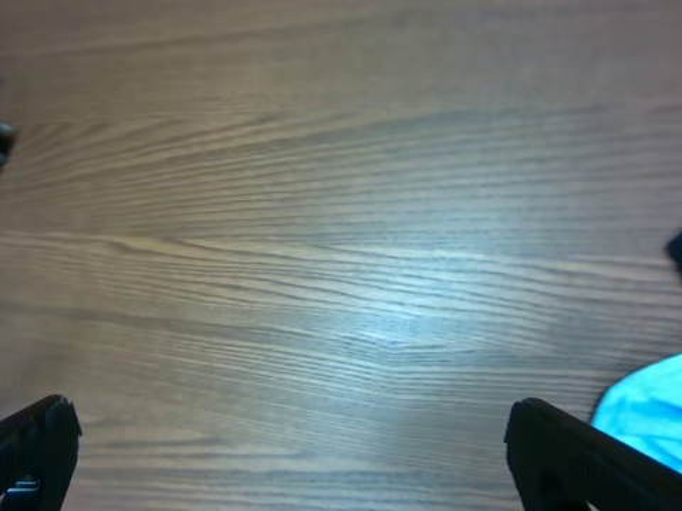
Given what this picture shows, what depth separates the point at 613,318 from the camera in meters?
0.340

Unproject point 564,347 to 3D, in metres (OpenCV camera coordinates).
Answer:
(0.156, 0.064, 0.341)

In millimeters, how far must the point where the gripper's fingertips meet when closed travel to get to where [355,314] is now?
276

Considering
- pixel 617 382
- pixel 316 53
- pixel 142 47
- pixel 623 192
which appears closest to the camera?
pixel 617 382

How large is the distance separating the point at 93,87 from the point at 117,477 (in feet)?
1.268

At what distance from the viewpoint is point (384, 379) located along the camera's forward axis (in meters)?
0.355

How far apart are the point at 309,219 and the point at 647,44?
292 millimetres

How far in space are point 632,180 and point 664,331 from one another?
10.8 cm

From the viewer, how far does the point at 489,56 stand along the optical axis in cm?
39.5

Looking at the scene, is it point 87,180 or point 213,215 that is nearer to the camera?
point 213,215

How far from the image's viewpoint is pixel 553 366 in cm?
33.9

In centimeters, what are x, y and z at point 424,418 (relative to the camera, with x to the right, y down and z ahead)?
(6.0, 11.9, 34.6)

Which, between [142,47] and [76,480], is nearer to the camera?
[76,480]

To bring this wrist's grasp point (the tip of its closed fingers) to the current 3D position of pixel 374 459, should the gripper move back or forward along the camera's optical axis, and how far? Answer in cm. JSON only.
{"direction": "forward", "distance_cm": 25.1}

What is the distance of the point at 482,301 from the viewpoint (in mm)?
356

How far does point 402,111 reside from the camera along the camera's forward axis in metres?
0.398

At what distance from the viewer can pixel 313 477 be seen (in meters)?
0.349

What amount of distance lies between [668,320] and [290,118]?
32.4cm

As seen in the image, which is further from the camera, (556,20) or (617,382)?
(556,20)

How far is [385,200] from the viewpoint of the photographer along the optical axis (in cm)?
38.4

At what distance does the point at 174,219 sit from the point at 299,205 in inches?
4.71

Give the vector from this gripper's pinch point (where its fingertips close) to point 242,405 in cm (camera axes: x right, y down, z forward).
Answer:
(-7.0, 8.7, 27.4)

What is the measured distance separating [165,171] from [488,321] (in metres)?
0.313

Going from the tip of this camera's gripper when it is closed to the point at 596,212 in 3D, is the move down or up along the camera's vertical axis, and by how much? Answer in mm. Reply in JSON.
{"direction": "up", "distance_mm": 66}

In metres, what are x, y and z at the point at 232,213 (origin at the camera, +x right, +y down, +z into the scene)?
(-0.098, -0.037, 0.405)

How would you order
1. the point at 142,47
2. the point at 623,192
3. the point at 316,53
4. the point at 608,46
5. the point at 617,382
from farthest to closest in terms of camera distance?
1. the point at 142,47
2. the point at 316,53
3. the point at 608,46
4. the point at 623,192
5. the point at 617,382

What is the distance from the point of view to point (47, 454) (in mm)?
78
